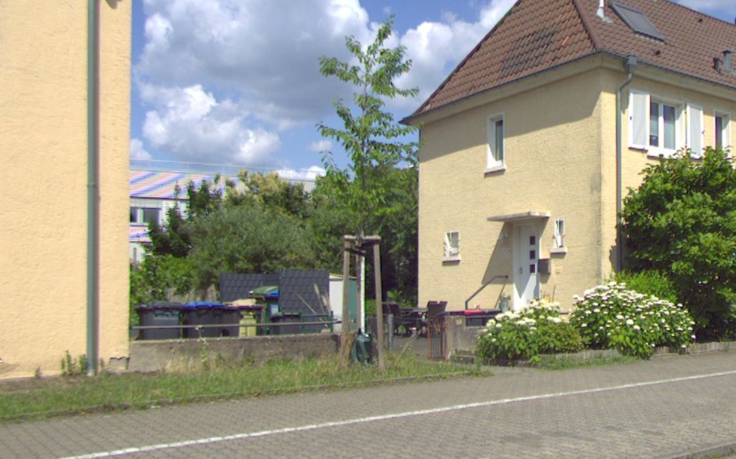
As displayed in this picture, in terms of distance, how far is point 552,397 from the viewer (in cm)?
838

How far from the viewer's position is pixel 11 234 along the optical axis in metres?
10.3

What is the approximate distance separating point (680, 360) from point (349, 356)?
225 inches

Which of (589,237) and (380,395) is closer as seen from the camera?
(380,395)

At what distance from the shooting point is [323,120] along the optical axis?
38.3ft

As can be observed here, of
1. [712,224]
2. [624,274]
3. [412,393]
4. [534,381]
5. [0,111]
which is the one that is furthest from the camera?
[624,274]

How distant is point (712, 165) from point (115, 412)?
12.1m

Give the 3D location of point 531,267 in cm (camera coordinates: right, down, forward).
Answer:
(416, 93, 1860)

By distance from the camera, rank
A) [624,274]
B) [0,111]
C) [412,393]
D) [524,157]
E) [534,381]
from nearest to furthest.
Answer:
[412,393] < [534,381] < [0,111] < [624,274] < [524,157]

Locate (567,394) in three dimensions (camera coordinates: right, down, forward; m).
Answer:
(2.36, 1.88, 8.57)

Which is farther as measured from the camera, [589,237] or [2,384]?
[589,237]

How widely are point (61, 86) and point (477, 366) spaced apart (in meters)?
7.25

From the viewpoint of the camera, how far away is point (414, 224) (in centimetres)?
2672

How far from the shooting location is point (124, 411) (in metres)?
7.95

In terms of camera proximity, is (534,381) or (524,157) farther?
(524,157)

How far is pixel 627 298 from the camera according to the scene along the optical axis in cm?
1333

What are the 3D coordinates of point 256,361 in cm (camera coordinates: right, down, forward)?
(-169, 198, 1192)

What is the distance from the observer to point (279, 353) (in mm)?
12130

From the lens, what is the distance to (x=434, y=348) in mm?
14434

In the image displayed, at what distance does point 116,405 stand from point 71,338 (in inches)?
114

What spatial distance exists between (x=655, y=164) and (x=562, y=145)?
2.57 meters

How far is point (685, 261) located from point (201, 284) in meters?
18.1

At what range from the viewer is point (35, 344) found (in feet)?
34.1
